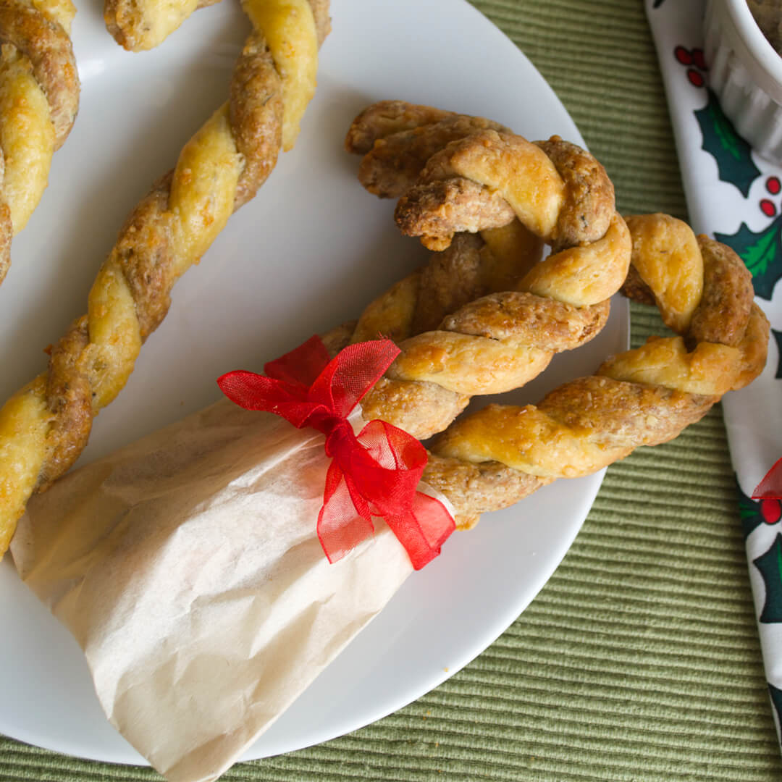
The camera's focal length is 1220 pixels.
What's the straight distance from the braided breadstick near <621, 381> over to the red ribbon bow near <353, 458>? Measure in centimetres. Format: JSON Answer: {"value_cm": 9.1}
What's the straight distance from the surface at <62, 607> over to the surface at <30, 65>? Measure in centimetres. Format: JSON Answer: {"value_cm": 17.0}
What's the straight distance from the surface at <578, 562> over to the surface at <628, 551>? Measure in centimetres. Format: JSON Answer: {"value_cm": 1.8}
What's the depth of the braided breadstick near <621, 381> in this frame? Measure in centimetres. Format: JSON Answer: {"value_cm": 38.2}
